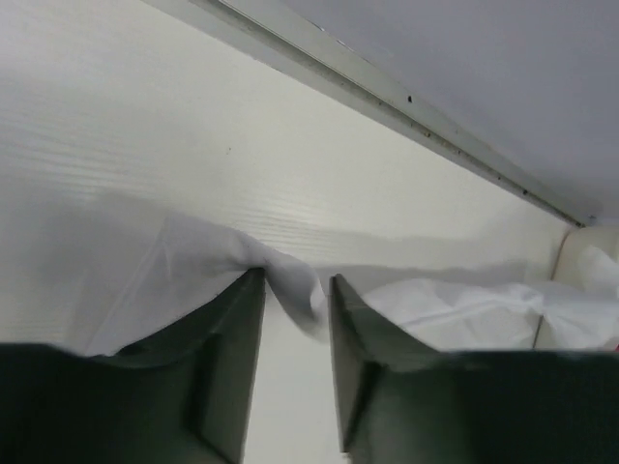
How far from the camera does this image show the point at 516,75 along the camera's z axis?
10.45 inches

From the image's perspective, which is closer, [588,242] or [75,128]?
[75,128]

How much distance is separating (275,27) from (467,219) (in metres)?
0.272

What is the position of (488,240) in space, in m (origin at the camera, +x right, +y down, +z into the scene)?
(0.205, 0.004, 0.429)

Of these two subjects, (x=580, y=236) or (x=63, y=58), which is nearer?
(x=63, y=58)

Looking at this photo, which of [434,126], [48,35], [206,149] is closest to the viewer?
[48,35]

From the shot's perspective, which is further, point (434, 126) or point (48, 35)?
point (434, 126)

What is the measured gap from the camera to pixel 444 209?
358 millimetres

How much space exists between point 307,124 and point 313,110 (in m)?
0.010

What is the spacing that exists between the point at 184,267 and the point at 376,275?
0.166 m

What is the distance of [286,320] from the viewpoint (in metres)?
0.249

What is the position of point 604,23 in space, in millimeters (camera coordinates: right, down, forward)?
(162, -116, 206)

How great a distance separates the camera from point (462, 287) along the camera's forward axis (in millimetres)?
365

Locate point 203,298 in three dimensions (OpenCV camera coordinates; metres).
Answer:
(-0.053, 0.032, 0.195)

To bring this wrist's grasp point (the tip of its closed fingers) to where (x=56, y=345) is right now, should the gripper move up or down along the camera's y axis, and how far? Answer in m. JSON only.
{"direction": "down", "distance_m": 0.031}

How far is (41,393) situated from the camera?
1.23 inches

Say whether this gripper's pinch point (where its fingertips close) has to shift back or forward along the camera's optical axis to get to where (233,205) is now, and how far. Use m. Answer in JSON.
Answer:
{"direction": "forward", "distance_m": 0.066}

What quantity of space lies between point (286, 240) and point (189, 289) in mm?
73

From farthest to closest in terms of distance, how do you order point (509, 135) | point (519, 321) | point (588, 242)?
point (588, 242)
point (519, 321)
point (509, 135)

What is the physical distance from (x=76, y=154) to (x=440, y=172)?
28.9 cm

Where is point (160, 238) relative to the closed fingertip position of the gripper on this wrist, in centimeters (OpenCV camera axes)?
(-6.7, -1.6, 3.6)

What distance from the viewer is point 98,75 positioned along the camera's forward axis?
0.538 feet

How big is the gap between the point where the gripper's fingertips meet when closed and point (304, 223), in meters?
0.104

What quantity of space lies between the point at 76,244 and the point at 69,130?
0.160ft

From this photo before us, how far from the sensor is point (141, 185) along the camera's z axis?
0.597 ft

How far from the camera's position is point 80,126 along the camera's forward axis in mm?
163

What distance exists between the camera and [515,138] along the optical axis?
37.7cm
